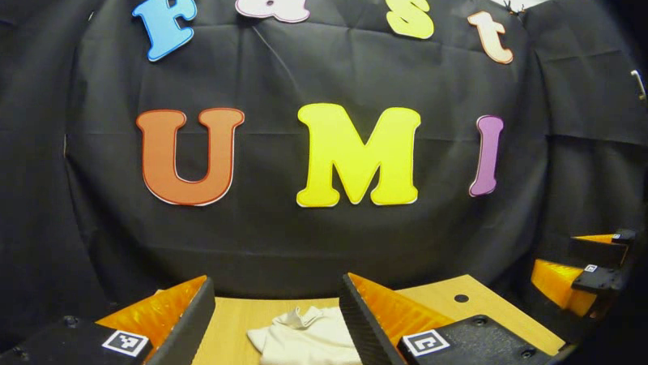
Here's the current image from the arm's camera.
1. closer to camera: the folded white cloth garment located at <305, 349> or the spot at <217, 214>?
The folded white cloth garment located at <305, 349>
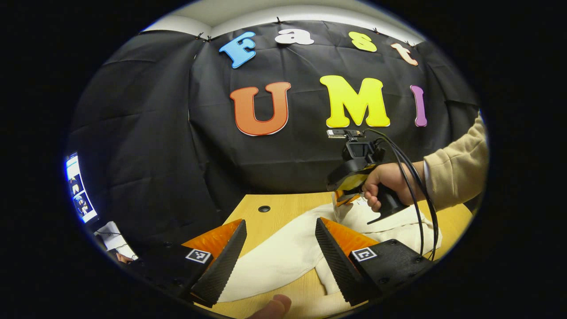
2. closer to camera: the table located at <275, 203> or the garment located at <275, 256>?
The garment
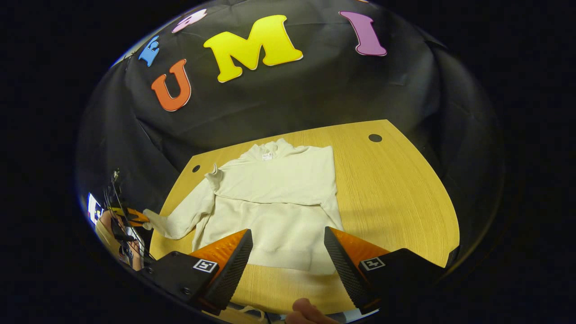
3. closer to camera: the garment located at <270, 198> or the spot at <349, 259>?
The spot at <349, 259>
